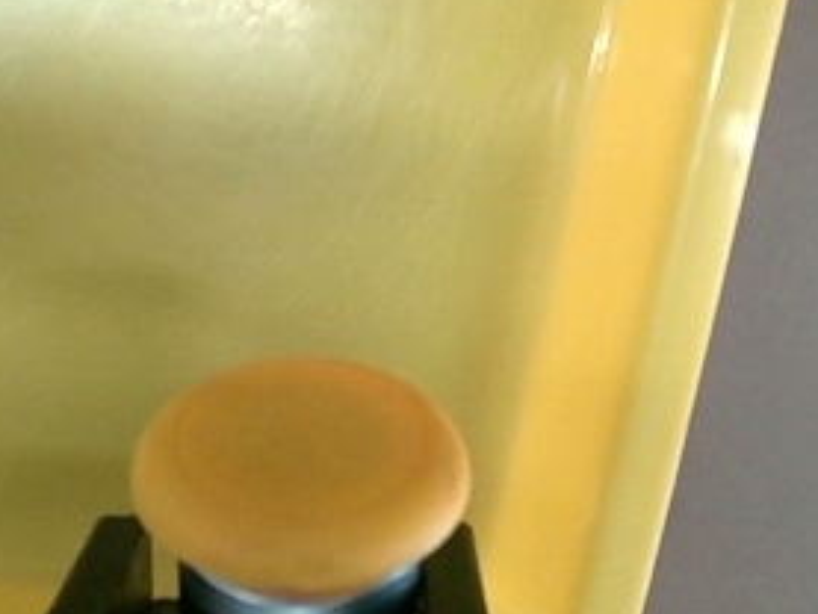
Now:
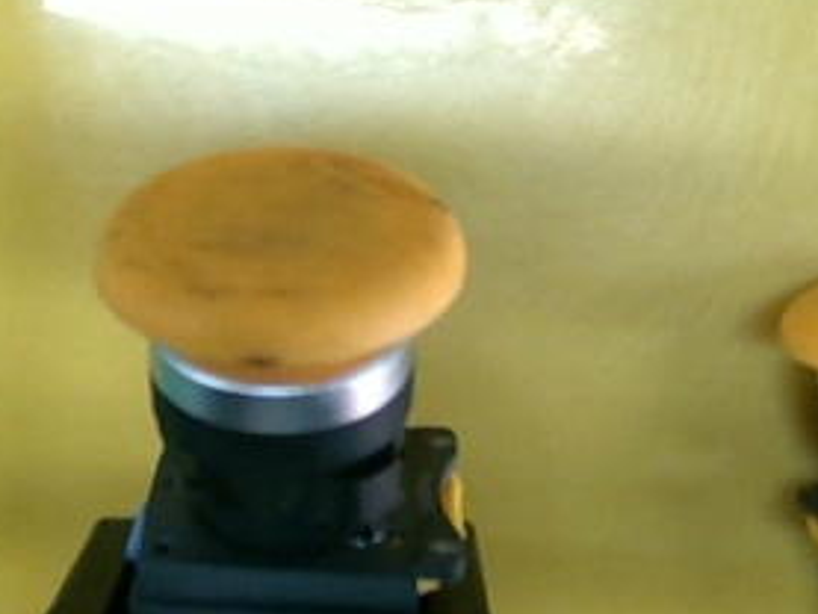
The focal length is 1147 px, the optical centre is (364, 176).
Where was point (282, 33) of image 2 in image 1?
out of view
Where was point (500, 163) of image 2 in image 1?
[46, 79]
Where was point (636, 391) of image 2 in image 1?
[158, 311]
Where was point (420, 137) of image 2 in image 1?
out of view
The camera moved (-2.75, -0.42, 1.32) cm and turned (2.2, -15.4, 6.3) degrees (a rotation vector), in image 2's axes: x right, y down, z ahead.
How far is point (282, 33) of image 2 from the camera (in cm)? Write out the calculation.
In image 1: out of view, so can't triangulate
Depth by eye ≈ 21.2 cm
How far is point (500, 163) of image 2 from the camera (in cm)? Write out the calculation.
In image 1: (46, 79)
Lens distortion: small
Without the rotation = (46, 79) rotated by (-2.2, 15.4, -6.3) degrees = (356, 144)
Disparity in x = 356 - 500 = -144 px
Pixels from centre = 356 - 364 = -8 px
Depth = (focal length × move right - pixels from centre × move ahead) / disparity = (1147 × (-2.75) - (-8) × 1.32) / (-144) = (-3154.25 - (-10.56)) / (-144) = -3143.69 / (-144) = 21.8 cm
